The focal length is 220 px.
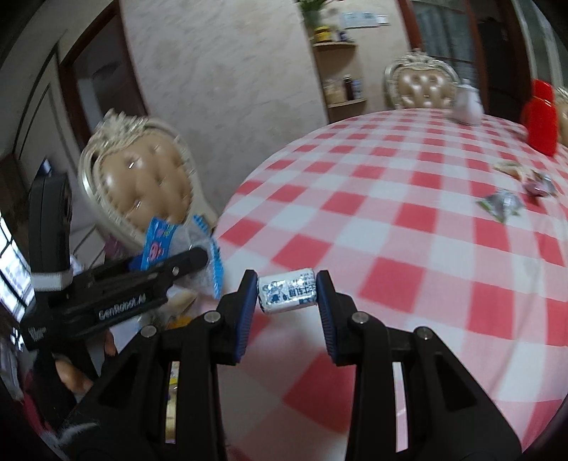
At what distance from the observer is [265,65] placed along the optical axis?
869mm

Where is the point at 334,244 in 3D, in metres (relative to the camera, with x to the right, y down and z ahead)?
(0.055, 0.025, 0.247)

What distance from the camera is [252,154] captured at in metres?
1.165

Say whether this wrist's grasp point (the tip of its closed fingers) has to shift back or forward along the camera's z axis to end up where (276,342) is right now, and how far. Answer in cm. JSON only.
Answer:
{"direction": "forward", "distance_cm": 3.6}

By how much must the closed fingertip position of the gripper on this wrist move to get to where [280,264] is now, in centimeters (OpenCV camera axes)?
(-0.7, 1.0, 11.3)

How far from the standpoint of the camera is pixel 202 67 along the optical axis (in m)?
0.880

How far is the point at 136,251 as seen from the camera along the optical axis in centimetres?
54.9

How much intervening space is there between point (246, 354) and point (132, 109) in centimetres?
153.9

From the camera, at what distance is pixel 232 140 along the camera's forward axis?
1130mm

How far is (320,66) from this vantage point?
1046 mm

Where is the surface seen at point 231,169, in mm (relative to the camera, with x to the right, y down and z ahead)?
(-319, -312, 1233)

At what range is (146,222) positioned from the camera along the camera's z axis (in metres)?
0.594

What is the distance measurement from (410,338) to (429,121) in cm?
78.2

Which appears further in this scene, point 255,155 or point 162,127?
point 255,155

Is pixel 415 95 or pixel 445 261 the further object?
pixel 415 95

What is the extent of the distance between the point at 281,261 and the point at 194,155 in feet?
3.887

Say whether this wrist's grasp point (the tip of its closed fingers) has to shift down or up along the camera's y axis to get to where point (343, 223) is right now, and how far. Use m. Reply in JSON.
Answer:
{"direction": "up", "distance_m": 0.035}

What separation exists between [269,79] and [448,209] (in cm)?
101.1

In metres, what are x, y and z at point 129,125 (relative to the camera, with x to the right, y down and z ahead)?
(-0.596, -0.367, 0.611)

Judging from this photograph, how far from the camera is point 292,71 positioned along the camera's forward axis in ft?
2.881

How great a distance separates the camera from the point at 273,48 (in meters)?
0.809

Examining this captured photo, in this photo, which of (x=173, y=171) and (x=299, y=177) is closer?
(x=299, y=177)

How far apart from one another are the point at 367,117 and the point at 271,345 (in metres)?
0.833

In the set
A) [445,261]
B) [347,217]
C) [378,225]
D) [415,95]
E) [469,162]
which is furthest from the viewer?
[415,95]

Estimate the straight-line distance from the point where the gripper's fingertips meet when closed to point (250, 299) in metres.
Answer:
0.034

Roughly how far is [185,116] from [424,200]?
4.092 ft

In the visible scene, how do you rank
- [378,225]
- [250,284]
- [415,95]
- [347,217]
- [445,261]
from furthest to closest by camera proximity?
[415,95]
[347,217]
[378,225]
[445,261]
[250,284]
